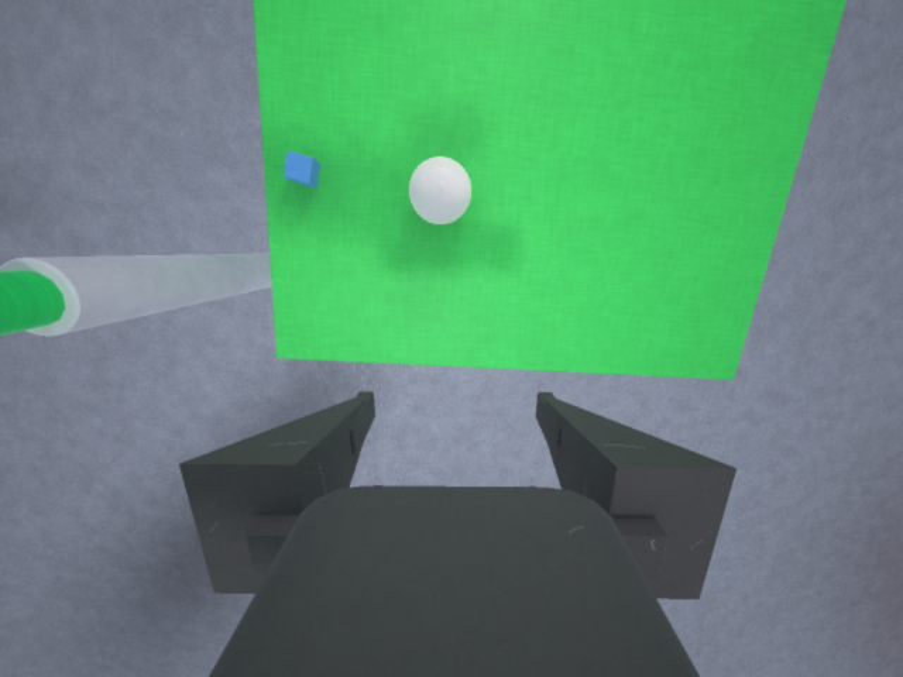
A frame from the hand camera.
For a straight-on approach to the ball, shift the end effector 1.5cm to the left and 11.6cm up.
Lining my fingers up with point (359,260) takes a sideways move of 11.7cm to the left.
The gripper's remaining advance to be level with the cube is 25.3cm.
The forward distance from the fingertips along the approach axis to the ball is 22.2cm.
